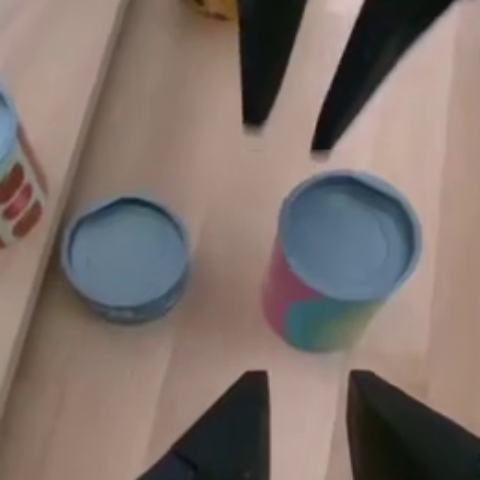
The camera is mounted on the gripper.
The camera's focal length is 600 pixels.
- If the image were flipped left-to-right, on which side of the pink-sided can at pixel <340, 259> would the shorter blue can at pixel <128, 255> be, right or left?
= right
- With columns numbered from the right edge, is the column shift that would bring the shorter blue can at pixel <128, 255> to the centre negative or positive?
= negative
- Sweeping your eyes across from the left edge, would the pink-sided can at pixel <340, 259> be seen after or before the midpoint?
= after
